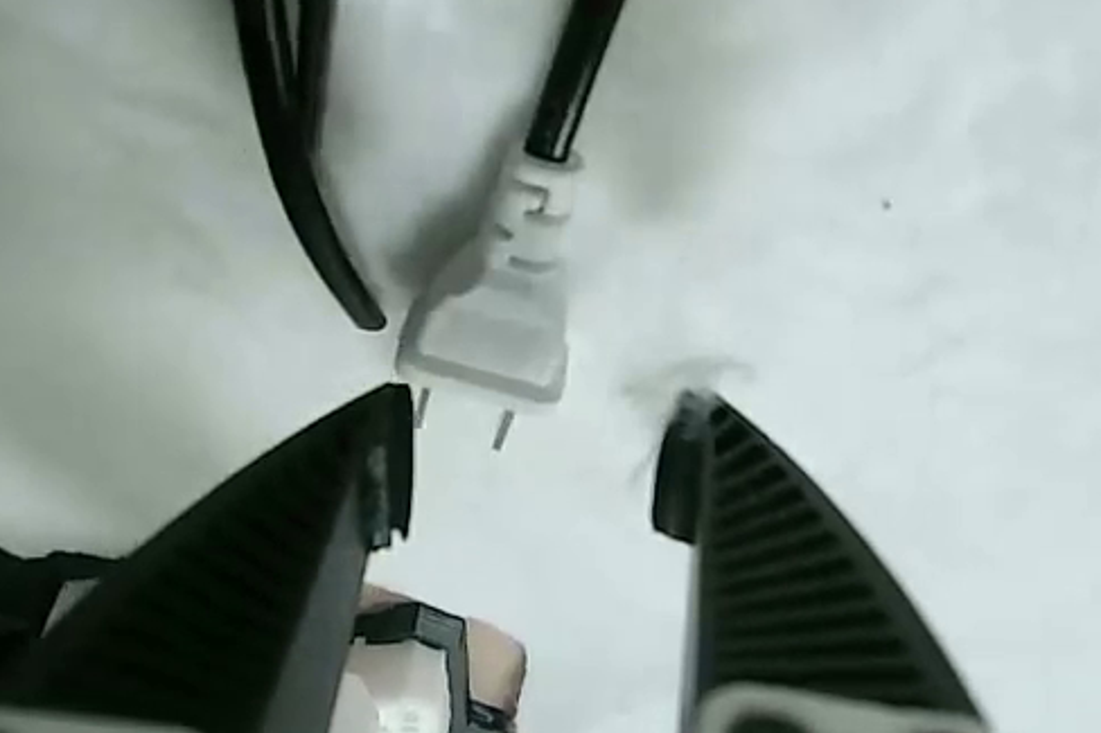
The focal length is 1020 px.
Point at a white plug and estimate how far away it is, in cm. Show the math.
Location: (486, 332)
Edge pixels: (426, 289), (565, 305)
Size in the image = sqrt((565 - 426)^2 + (305 - 289)^2) = 140 px
Real size ≈ 1.9 cm
Depth = focal length * real size / size in the image = 1020 * 1.9 / 140 = 13.8 cm
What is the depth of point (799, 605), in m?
0.092
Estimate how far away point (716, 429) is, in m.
0.124
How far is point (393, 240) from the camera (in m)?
0.140
